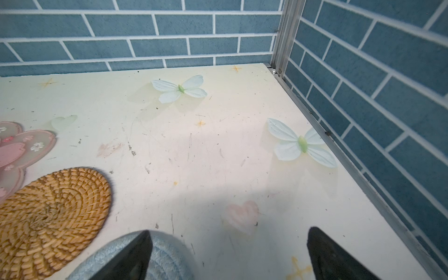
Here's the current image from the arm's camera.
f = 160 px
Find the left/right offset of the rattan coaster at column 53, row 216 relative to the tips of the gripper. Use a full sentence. The side offset from the fingertips to the rattan coaster works out to 17 cm to the left.
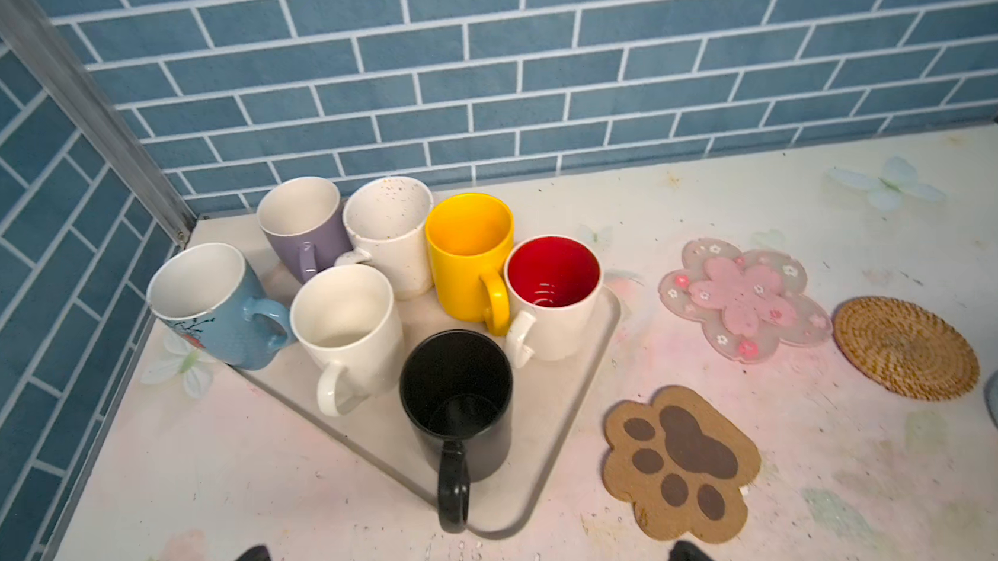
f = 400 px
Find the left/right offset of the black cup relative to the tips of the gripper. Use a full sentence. The side offset from the fingertips to the black cup works out to 1 cm to the left.
